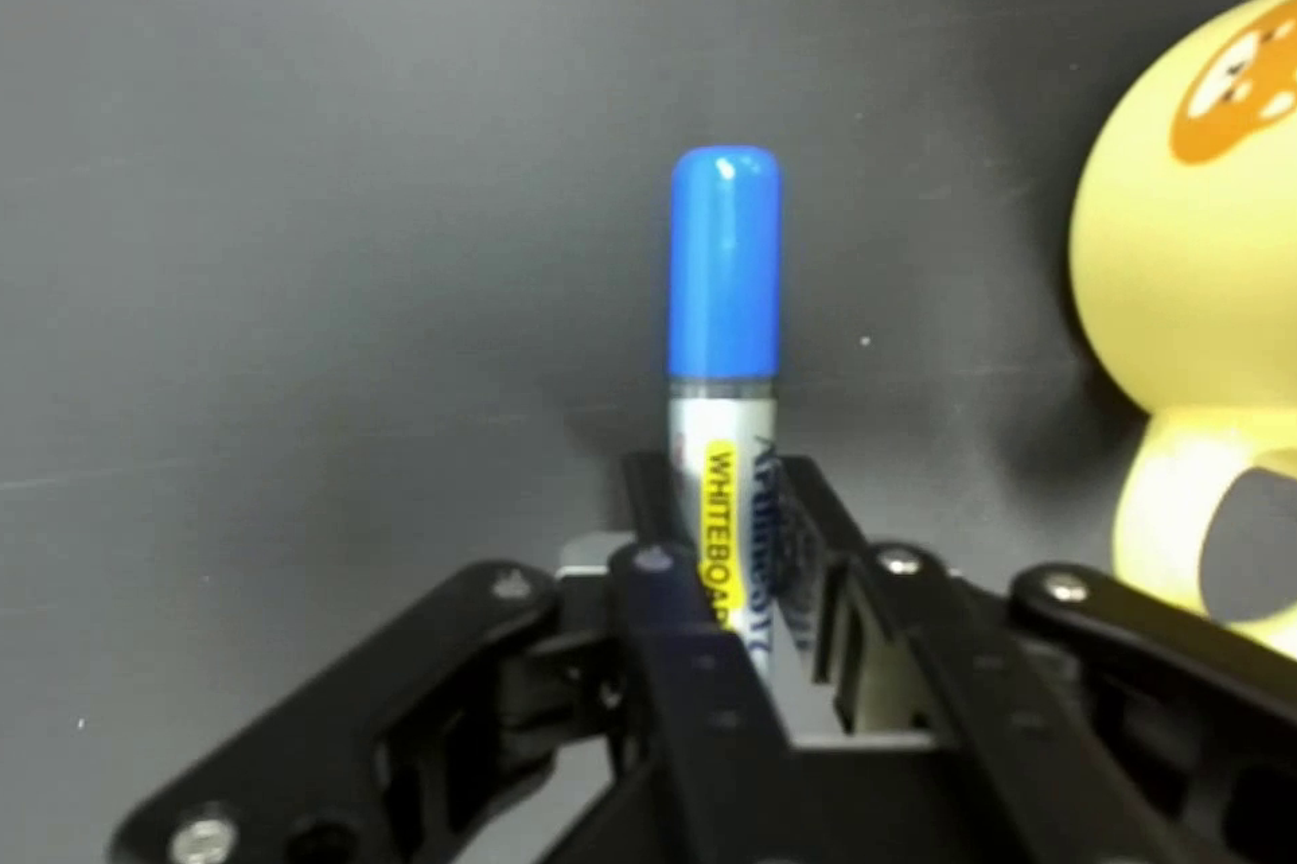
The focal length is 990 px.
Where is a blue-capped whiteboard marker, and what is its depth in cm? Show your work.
Pixel: (724, 273)
Edges: (671, 408), (774, 409)
Apparent span = √((774 − 671)² + (409 − 408)²) = 103 px
Physical span ≈ 1.7 cm
Distance from the camera = focal length × physical span / apparent span = 990 × 1.7 / 103 = 16.3 cm
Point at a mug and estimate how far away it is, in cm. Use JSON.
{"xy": [1238, 224], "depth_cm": 13.9}
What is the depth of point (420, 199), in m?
0.19
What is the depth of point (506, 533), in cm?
20.2
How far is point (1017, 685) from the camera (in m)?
0.10
